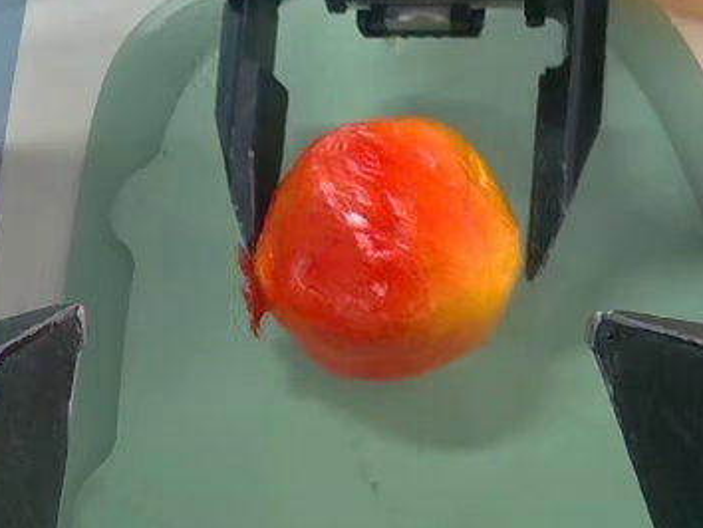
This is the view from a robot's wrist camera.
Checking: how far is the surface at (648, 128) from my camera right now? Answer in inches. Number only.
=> 10.3
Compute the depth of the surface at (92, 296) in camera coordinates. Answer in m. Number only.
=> 0.230
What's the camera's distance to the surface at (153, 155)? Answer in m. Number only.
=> 0.253
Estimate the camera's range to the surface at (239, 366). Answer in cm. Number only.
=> 21.9
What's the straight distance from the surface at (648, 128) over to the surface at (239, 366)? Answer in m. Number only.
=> 0.153
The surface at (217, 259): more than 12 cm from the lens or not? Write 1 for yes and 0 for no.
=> 1
